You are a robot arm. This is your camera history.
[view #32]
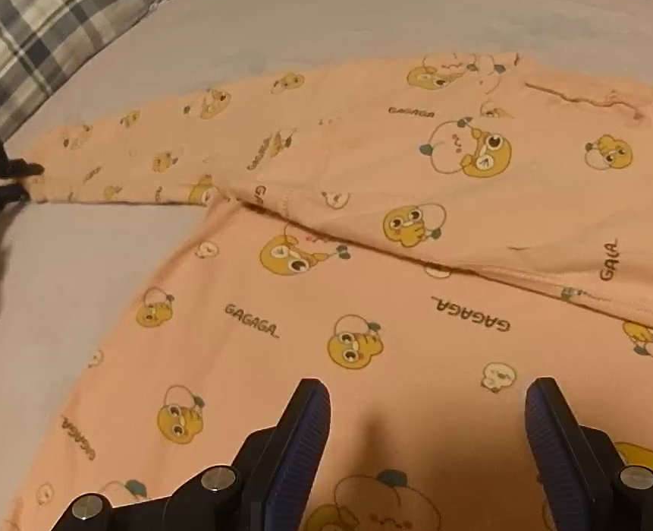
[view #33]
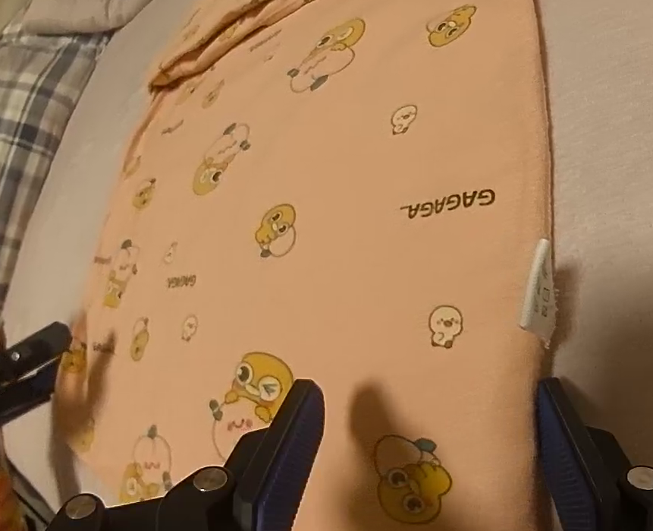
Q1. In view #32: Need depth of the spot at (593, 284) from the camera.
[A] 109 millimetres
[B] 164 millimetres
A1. B

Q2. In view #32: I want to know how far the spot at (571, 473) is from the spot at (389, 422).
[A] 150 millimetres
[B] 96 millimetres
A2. B

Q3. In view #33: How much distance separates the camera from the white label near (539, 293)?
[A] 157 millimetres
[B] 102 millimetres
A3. B

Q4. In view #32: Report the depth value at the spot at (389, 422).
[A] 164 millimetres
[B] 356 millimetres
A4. A

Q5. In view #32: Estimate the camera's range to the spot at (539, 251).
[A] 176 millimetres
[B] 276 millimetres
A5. A

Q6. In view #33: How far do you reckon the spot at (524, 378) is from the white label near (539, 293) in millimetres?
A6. 22 millimetres.

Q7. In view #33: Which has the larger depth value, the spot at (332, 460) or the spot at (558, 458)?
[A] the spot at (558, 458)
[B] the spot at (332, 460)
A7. B

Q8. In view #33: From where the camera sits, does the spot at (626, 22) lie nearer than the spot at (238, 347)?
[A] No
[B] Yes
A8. B

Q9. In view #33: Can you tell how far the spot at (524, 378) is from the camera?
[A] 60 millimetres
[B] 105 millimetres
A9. B

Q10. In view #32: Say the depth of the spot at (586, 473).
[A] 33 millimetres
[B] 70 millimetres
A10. B

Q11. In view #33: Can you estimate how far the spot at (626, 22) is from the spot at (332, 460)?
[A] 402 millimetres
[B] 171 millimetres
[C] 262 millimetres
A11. B

